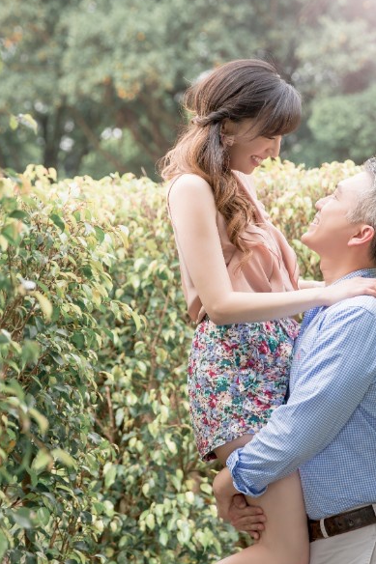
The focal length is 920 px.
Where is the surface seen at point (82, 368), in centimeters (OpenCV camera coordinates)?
(-31, 26, 270)

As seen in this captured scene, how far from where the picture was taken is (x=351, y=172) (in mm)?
4052

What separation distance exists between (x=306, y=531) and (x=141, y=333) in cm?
150

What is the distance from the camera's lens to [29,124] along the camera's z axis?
2.15 metres

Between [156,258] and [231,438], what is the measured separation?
4.55ft

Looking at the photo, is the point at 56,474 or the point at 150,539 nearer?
the point at 56,474

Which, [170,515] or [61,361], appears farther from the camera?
[170,515]

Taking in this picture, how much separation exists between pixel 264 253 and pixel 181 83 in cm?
1712

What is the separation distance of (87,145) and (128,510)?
20038 millimetres

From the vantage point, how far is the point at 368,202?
2660 millimetres

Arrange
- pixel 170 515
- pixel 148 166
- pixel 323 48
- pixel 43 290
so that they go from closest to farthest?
pixel 43 290 < pixel 170 515 < pixel 323 48 < pixel 148 166

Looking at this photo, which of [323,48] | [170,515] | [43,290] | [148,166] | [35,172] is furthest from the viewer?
[148,166]

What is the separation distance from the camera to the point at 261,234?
2914mm

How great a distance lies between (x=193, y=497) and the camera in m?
3.75

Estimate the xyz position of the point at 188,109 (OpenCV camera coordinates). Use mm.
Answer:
(0, -552, 2969)

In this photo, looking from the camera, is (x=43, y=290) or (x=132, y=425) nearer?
(x=43, y=290)

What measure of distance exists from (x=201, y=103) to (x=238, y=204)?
1.12ft

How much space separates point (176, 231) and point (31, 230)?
0.43 meters

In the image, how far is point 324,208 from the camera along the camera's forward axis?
108 inches

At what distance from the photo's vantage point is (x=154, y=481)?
3.72m

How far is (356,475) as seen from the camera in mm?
2488

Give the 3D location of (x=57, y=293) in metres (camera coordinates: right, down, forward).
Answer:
(-0.37, 0.03, 2.64)

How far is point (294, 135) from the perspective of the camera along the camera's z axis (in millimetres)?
20256
